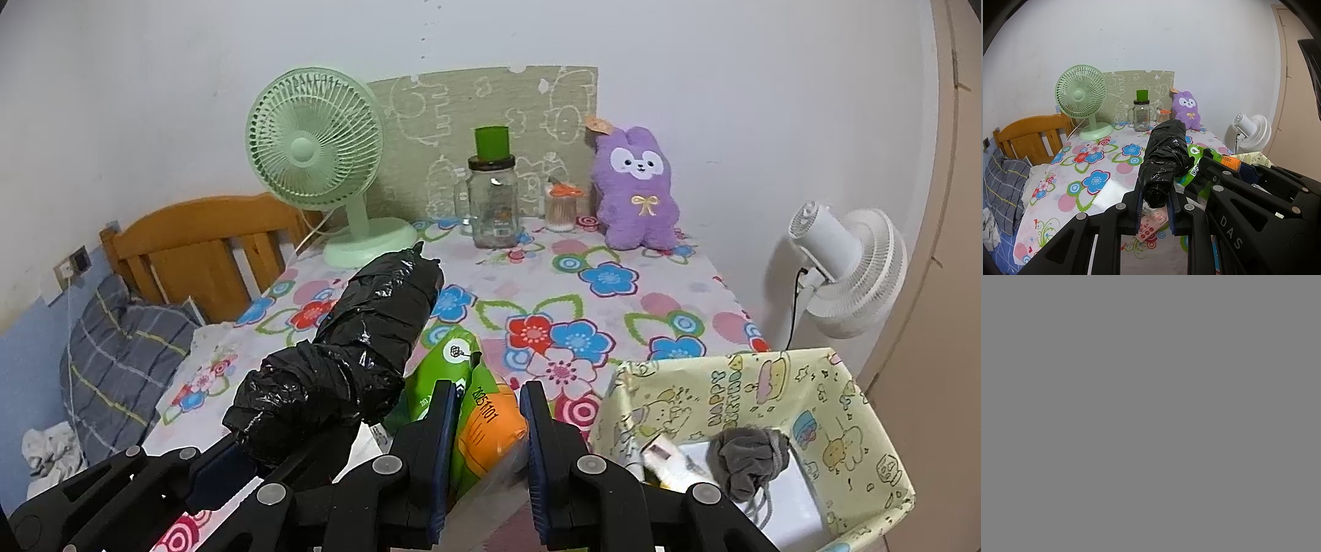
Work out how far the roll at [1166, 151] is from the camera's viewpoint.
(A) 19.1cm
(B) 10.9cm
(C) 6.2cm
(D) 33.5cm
(B)
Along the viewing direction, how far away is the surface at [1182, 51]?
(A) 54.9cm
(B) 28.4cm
(A)
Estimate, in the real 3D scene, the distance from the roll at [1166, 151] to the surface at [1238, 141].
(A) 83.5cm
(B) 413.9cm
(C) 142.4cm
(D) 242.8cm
(A)
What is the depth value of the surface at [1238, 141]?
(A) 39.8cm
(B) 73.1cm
(B)
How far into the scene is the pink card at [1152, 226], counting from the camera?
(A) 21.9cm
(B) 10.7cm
(A)
